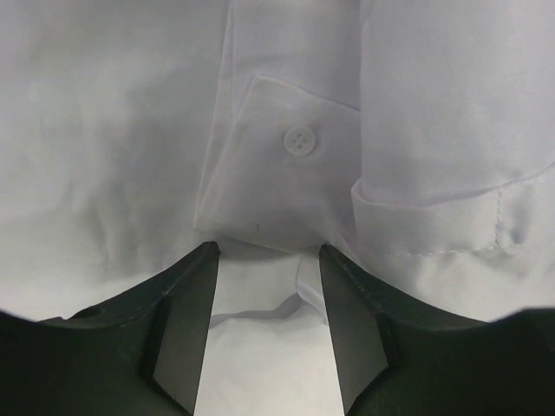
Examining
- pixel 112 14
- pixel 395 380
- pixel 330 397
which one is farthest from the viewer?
pixel 330 397

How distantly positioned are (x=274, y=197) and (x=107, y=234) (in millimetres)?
69

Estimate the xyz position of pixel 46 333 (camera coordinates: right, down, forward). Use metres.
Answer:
(-0.028, 0.015, 0.042)

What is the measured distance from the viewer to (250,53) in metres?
0.114

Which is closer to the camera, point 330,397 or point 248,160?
point 248,160

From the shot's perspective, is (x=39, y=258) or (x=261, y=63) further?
(x=39, y=258)

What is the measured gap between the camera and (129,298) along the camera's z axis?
0.085m

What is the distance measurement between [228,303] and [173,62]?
0.352 ft

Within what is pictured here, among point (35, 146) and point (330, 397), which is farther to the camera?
point (330, 397)

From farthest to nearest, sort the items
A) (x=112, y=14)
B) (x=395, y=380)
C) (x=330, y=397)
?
1. (x=330, y=397)
2. (x=112, y=14)
3. (x=395, y=380)

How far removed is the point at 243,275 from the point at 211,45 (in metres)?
0.094

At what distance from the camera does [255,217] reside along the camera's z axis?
137 mm

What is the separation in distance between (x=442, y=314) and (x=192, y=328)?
0.072 m

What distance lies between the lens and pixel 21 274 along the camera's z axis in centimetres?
14.1

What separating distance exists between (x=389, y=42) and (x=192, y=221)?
9.6 cm

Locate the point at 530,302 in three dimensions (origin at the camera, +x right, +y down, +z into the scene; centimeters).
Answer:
(12.8, 4.5, 16.6)

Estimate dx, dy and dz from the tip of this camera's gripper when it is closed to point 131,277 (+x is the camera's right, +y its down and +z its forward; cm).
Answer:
(-6.0, 1.1, 0.0)

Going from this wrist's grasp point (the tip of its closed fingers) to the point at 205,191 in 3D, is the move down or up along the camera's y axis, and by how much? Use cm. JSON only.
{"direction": "up", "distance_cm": 2.5}

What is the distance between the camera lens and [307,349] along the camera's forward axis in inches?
7.19

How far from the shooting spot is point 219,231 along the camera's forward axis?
141 mm

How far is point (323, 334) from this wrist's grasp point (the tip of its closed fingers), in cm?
6.2

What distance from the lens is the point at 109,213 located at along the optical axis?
13.3 centimetres

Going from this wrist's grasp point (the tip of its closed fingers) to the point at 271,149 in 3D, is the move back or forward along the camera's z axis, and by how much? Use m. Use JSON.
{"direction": "back", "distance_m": 0.025}

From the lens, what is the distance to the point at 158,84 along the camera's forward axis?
0.113 meters

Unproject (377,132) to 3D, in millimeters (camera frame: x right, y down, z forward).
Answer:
(38, -28, 122)

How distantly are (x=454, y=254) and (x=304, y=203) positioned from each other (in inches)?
2.73

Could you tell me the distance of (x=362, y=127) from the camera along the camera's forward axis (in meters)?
0.124
